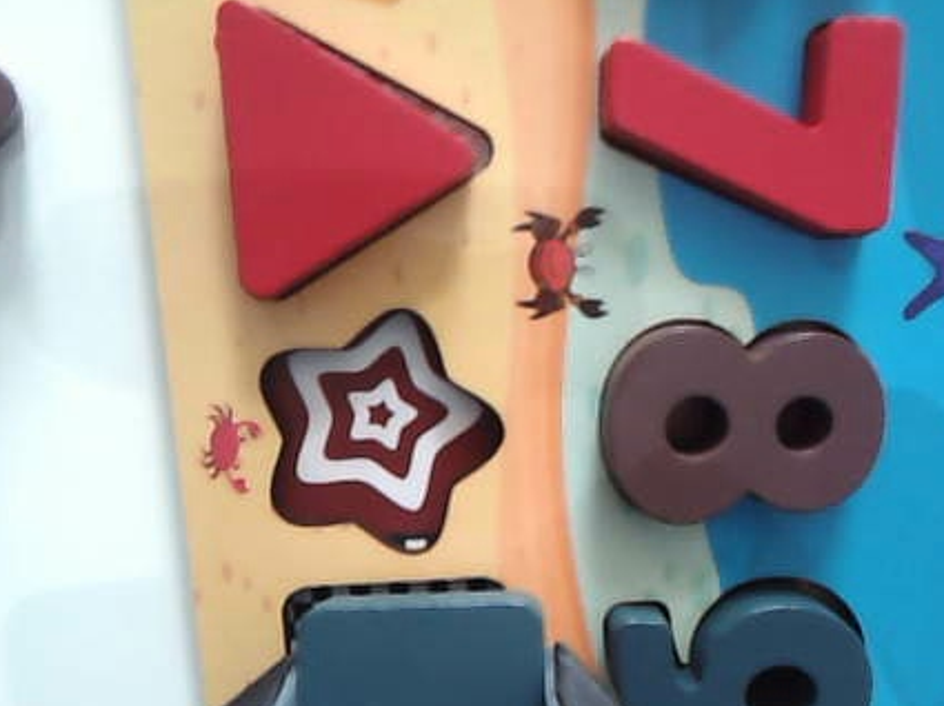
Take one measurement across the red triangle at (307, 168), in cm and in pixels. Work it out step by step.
True size ~ 3.3 cm
Edge pixels: (244, 287), (363, 66)
Size in pixels = sqrt((363 - 244)**2 + (287 - 66)**2) = 251 px
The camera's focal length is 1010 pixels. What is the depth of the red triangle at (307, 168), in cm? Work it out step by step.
Depth = focal length * true size / size in pixels = 1010 * 3.3 / 251 = 13.3 cm
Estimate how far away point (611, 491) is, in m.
0.15
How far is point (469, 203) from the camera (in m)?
0.14
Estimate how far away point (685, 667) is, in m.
0.16
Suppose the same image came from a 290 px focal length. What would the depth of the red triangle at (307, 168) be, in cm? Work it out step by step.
Depth = focal length * true size / size in pixels = 290 * 3.3 / 251 = 3.8 cm
